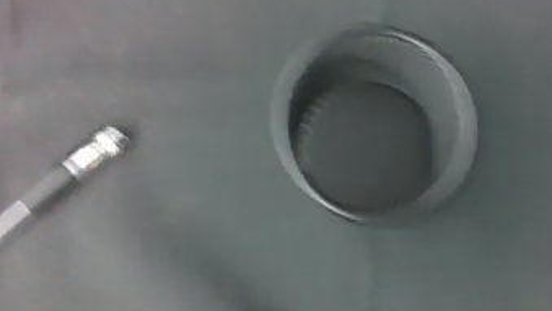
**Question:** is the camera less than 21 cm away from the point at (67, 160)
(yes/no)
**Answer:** No.

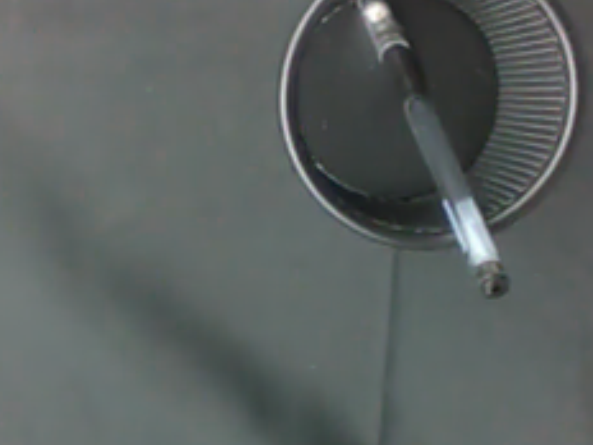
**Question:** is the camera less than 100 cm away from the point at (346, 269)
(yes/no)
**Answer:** Yes.

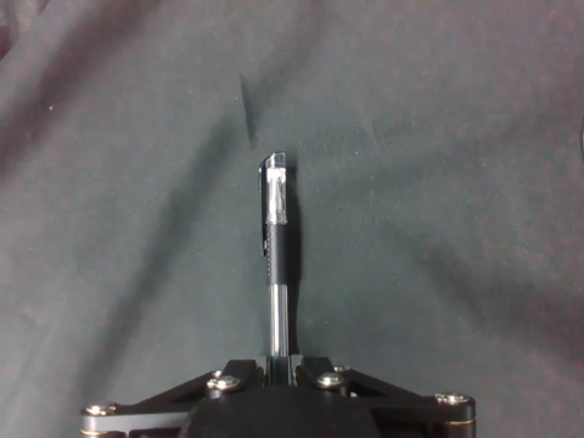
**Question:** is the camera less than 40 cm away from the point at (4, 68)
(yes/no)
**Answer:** Yes.

